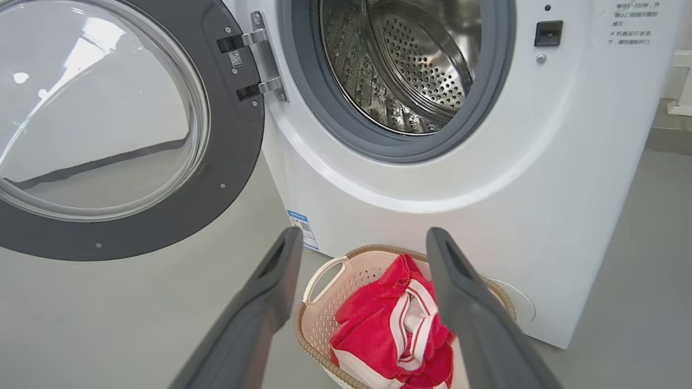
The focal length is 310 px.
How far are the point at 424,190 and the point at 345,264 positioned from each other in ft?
0.67

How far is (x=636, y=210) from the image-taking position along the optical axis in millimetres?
726

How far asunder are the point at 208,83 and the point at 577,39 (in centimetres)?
47.7

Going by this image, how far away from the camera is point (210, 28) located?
18.63 inches

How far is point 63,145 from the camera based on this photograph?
1.343 ft

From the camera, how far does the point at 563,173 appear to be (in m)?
0.34

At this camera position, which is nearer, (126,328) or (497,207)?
(497,207)

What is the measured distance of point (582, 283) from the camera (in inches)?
15.41

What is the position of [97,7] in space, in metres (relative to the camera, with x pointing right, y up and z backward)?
(-0.305, 0.230, -0.387)

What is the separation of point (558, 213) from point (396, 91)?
0.56 m

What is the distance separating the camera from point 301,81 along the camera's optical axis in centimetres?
53.4

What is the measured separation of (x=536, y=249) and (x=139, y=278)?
1015 mm

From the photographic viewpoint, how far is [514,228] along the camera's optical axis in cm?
41.1

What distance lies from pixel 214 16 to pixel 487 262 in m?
0.55

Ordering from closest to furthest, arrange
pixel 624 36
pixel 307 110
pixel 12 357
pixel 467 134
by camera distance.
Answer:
pixel 624 36 < pixel 467 134 < pixel 307 110 < pixel 12 357

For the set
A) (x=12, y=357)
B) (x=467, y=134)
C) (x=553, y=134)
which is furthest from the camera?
(x=12, y=357)

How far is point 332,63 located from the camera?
590 millimetres

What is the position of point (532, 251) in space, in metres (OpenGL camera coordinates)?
(0.253, -0.077, -0.413)

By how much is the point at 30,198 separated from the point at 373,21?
2.520 ft

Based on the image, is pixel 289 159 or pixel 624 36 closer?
pixel 624 36

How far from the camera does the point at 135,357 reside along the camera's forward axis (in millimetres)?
672

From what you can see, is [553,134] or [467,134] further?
[467,134]

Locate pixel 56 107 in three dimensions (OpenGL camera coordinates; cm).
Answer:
(-36.6, 11.0, -39.4)
